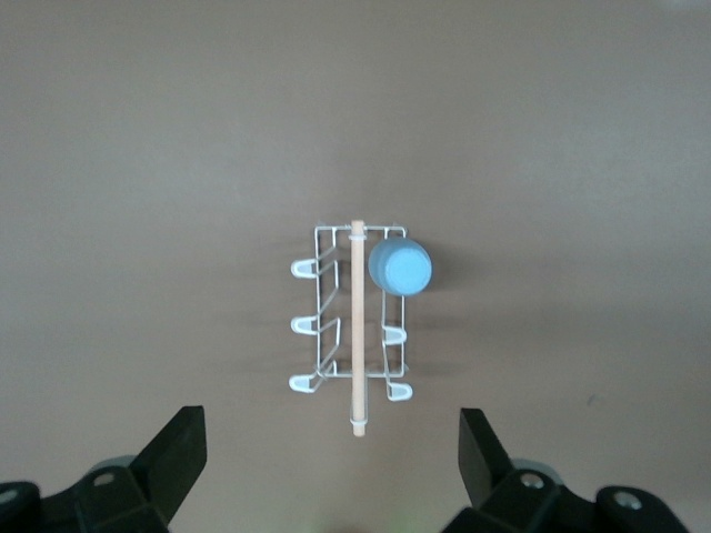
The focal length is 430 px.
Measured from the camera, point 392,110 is 620 mm away.
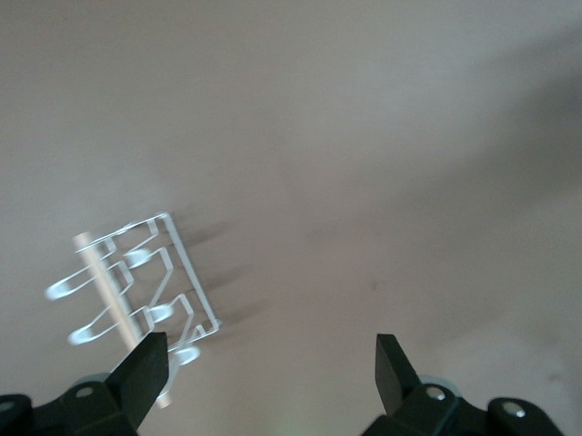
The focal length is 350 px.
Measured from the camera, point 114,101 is 573 mm away.
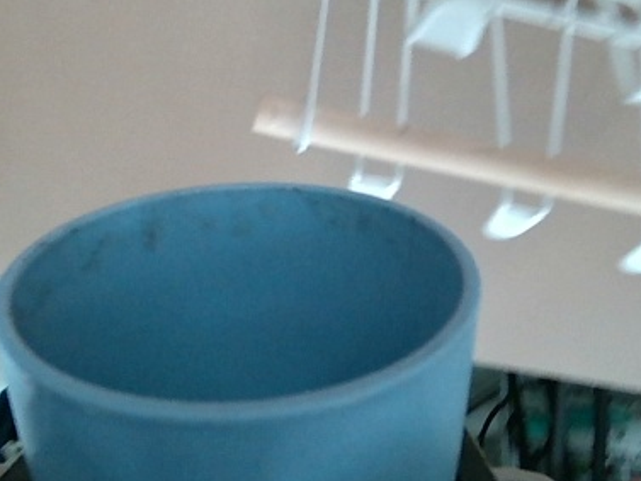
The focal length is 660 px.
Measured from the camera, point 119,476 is 89 mm away.
